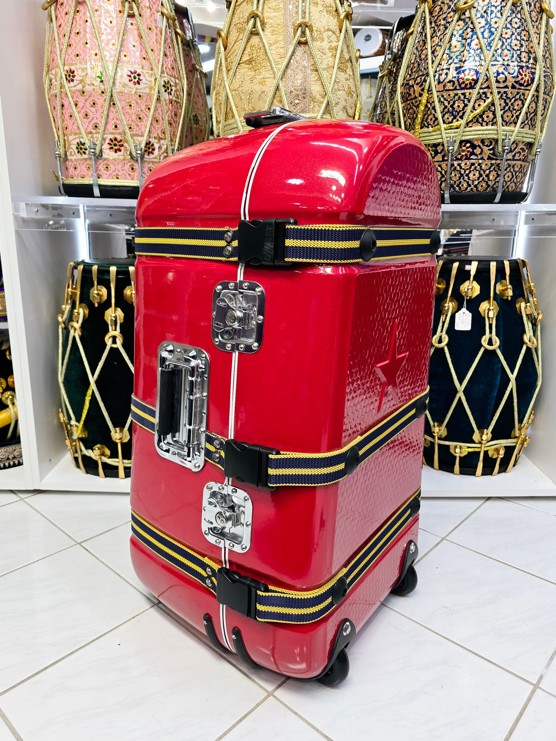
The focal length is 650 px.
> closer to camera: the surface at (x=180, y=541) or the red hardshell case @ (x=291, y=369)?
That's the red hardshell case @ (x=291, y=369).
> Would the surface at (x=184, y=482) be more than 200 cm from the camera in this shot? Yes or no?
no
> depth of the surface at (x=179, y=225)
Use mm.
It's 907 mm away.
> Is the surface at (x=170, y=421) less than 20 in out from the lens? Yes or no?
no
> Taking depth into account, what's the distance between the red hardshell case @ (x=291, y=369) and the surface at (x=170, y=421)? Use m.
They're about 0.224 m apart.
